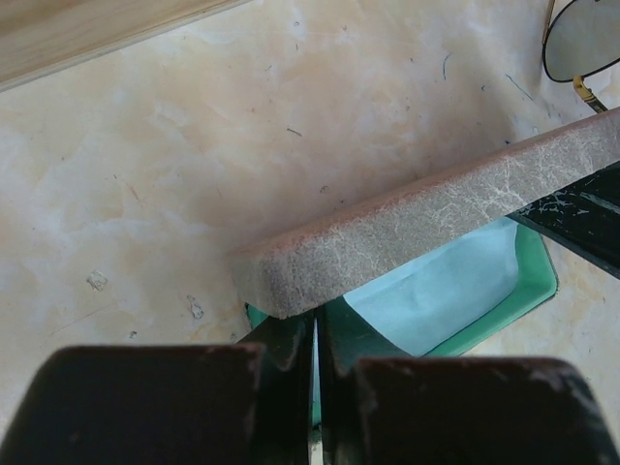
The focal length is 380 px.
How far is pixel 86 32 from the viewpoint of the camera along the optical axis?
0.458 feet

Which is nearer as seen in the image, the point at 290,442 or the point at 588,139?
the point at 290,442

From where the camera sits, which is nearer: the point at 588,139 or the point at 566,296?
the point at 588,139

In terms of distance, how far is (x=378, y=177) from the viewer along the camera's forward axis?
192 millimetres

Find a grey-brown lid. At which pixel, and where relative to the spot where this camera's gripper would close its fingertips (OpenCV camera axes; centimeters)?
[426, 228], offset (2.8, -2.0, -5.1)

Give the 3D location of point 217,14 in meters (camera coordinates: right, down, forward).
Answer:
(-0.045, -0.101, 0.174)

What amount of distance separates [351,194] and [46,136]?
13.0cm

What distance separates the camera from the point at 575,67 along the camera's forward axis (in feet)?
0.721

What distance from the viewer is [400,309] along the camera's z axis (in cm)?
18.5

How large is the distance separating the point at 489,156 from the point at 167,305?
0.131 metres

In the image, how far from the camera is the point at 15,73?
0.138 meters

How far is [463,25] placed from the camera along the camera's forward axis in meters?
0.223

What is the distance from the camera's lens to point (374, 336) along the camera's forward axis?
85 millimetres

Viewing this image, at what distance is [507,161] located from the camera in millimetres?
110

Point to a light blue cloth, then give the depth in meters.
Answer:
[455, 291], 0.196 meters

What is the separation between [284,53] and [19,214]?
0.431 feet

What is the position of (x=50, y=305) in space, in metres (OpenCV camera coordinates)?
(-0.098, 0.027, 0.139)

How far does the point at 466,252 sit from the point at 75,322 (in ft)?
0.599

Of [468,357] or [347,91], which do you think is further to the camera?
[347,91]
